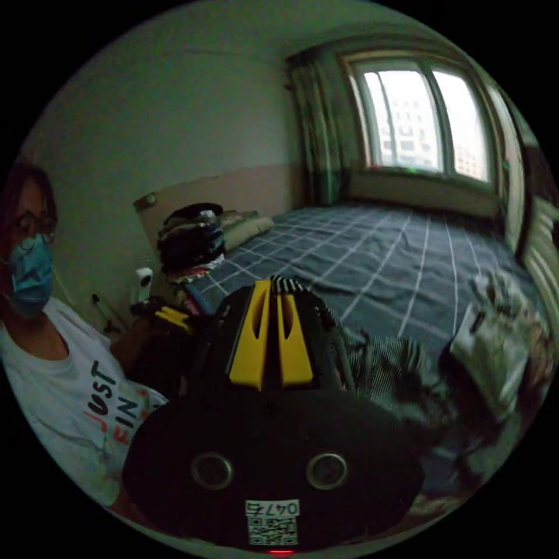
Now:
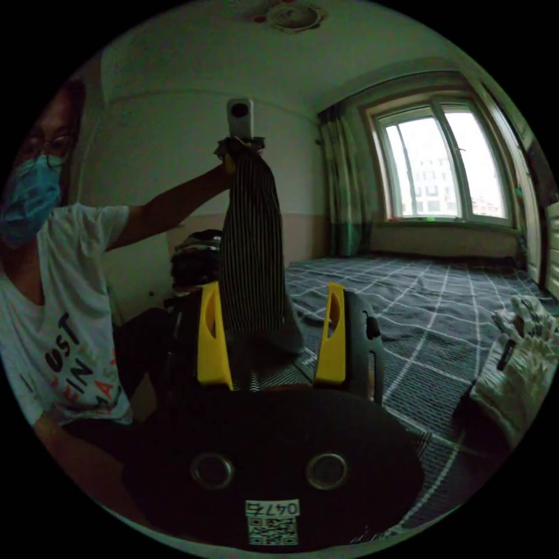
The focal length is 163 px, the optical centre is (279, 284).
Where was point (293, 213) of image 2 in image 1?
[268, 165]
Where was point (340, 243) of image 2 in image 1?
[320, 191]
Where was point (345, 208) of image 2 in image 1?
[323, 156]
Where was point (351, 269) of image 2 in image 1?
[338, 222]
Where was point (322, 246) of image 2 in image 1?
[300, 195]
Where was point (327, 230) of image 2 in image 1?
[304, 179]
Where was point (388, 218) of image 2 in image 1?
[367, 166]
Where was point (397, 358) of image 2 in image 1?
[396, 317]
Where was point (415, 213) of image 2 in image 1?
[395, 162]
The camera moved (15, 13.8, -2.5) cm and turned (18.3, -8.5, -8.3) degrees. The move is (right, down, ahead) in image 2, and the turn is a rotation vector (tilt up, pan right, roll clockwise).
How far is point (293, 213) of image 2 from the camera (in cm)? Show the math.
In image 1: (268, 165)
Lens distortion: too large to triangulate
Estimated depth ≈ 255.5 cm
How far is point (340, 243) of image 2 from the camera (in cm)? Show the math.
In image 1: (320, 191)
Lens distortion: too large to triangulate
Estimated depth ≈ 269.1 cm
